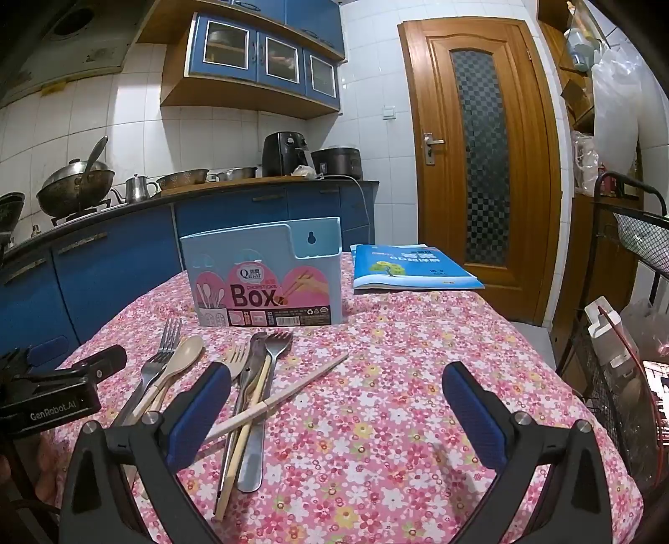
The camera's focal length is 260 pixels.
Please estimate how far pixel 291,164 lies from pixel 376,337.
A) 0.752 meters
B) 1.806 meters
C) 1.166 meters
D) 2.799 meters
C
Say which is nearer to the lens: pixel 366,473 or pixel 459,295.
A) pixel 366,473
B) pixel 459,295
A
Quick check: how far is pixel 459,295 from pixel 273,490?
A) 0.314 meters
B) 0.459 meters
A
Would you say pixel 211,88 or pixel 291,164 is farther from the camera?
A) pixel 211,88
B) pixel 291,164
B
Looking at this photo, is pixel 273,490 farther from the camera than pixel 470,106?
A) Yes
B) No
B
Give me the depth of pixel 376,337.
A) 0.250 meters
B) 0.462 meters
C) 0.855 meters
A
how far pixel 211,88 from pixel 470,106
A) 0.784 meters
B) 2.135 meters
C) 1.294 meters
C
